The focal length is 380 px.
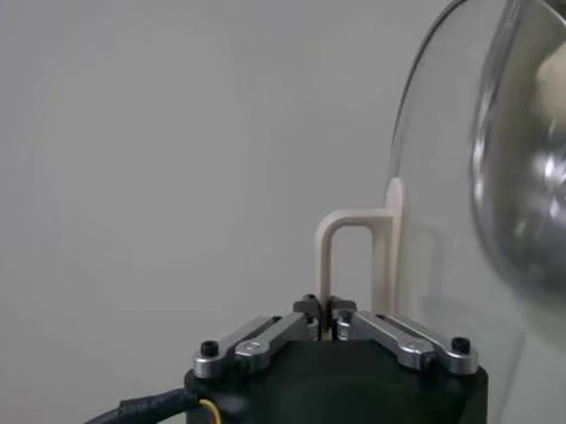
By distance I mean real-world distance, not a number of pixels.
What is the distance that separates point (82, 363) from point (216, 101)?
1.601 ft

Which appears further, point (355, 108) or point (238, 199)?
point (238, 199)

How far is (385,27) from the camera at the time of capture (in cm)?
49.5

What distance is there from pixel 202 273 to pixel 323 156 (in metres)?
0.26

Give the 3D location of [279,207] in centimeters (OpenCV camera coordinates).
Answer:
(-0.4, -0.6, 55.9)

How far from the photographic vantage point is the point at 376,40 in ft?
1.64

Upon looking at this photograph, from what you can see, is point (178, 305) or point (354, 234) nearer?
point (354, 234)

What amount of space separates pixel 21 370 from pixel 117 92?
0.50m

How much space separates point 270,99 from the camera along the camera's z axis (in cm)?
53.3

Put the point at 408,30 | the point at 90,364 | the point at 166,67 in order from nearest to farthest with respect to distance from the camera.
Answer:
the point at 408,30
the point at 166,67
the point at 90,364

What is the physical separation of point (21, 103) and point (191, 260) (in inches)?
13.61

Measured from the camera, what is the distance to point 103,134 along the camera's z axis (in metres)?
0.58

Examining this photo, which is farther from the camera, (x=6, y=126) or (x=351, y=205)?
(x=6, y=126)

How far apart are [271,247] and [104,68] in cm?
35.4

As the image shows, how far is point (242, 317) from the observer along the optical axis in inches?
23.54

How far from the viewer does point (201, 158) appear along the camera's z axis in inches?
22.15

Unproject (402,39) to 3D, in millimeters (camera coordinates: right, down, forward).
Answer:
(160, -229, 495)

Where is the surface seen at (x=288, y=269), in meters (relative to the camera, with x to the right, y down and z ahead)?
(0.010, 0.086, 0.575)

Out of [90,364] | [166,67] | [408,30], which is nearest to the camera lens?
[408,30]

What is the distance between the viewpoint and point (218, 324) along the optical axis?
60.6cm

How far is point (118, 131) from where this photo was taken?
1.877 feet

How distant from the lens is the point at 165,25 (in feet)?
1.75

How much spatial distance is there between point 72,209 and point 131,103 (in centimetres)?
19.3
